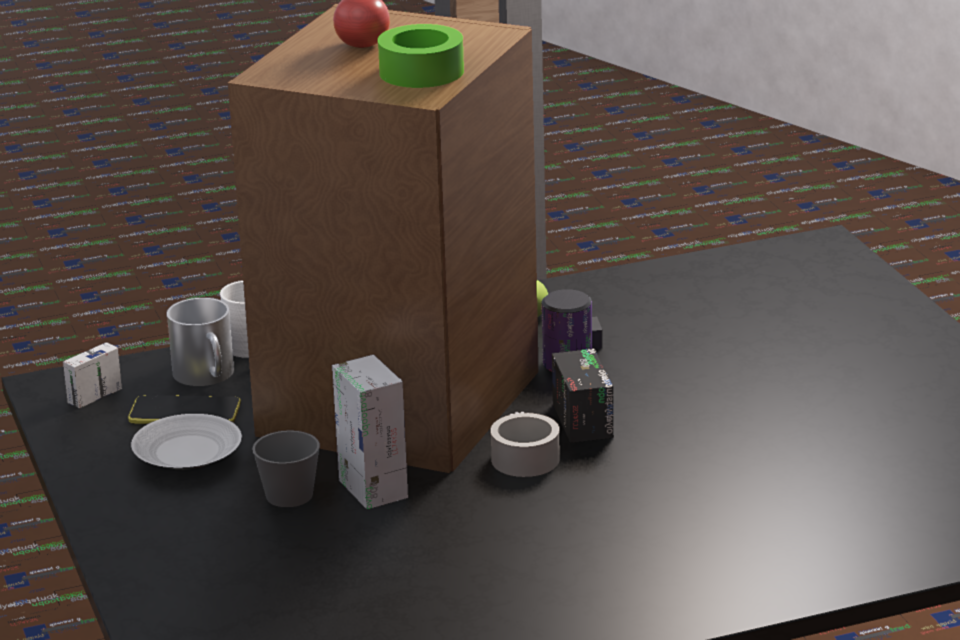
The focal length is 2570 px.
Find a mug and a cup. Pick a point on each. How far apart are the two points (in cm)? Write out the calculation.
Mug: pixel (200, 341), depth: about 378.5 cm
Cup: pixel (287, 466), depth: about 345.1 cm
Offset in the image plane: about 22.5 cm
Depth offset = 378.5 - 345.1 = 33.4 cm
Straight-line distance = sqrt(offset in the image plane^2 + depth offset^2) = sqrt(22.5^2 + 33.4^2) = 40.3 cm
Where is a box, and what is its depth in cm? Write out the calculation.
Pixel: (370, 431)
Edges: (366, 357), (375, 506)
Span in pixels = sqrt((375 - 366)^2 + (506 - 357)^2) = 149 px
Actual span: about 20.2 cm
Depth = focal length * actual span / span in pixels = 2570 * 20.2 / 149 = 348.4 cm
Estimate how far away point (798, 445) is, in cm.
360.6
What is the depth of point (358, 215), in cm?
344.1
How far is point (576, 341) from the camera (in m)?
3.79
